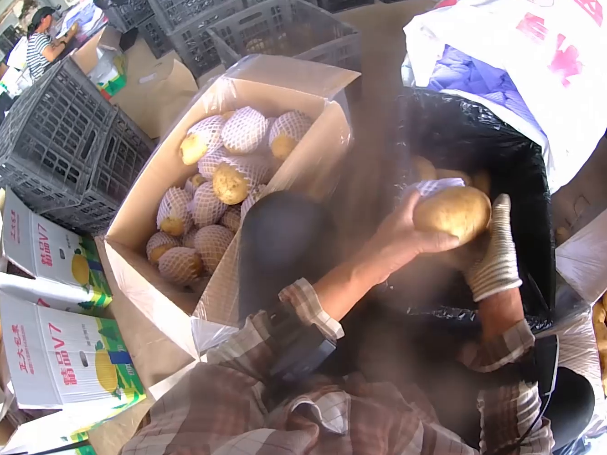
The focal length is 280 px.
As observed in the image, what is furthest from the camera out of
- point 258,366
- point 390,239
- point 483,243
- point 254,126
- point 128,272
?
point 254,126

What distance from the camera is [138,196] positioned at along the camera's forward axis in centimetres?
50.5

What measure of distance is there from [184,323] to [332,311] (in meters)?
0.25

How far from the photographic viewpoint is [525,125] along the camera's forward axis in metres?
0.46

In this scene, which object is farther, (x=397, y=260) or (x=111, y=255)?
(x=111, y=255)

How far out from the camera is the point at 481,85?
0.57 metres

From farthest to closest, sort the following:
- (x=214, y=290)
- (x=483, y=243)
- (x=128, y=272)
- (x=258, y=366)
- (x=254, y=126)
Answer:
(x=254, y=126), (x=128, y=272), (x=214, y=290), (x=483, y=243), (x=258, y=366)

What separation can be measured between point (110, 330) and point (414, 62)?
1.16m

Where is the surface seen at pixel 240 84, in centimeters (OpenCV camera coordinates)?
(-14.9, -33.4, 57.9)

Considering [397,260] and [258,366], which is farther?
[397,260]

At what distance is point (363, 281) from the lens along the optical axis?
11.78 inches

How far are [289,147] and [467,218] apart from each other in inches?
14.17

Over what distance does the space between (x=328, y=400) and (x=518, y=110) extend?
67.6 cm

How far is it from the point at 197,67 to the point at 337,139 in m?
0.95

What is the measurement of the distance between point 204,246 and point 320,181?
0.851ft

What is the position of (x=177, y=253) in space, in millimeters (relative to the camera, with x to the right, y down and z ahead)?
(-240, 47, 494)

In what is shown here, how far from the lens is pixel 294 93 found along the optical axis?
526 millimetres

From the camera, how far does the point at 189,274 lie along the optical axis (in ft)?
1.63

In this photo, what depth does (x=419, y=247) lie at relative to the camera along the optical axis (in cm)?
29.4

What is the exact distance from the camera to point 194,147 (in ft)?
1.79

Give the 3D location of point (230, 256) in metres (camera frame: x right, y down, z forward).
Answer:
(-0.111, 0.044, 0.413)

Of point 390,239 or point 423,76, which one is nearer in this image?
point 390,239

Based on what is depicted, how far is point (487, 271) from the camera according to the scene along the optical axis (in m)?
0.28
